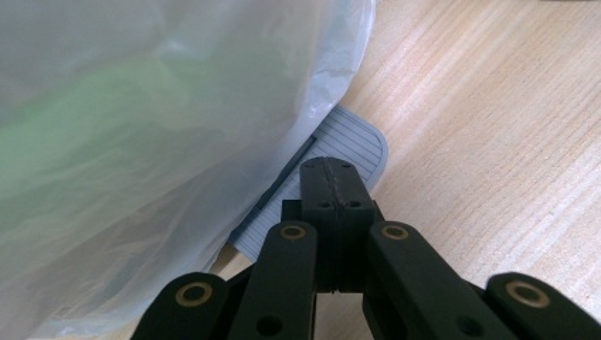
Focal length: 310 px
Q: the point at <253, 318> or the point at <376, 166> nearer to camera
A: the point at <253, 318>
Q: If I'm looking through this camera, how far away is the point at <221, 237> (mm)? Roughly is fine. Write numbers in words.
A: one hundred seventeen millimetres
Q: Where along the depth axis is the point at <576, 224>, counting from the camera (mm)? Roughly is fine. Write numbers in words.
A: ninety-nine millimetres
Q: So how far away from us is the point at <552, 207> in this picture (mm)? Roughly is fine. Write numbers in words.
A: one hundred two millimetres
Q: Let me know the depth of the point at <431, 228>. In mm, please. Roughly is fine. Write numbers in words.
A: one hundred twelve millimetres
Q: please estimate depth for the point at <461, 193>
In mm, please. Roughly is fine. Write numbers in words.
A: one hundred thirteen millimetres
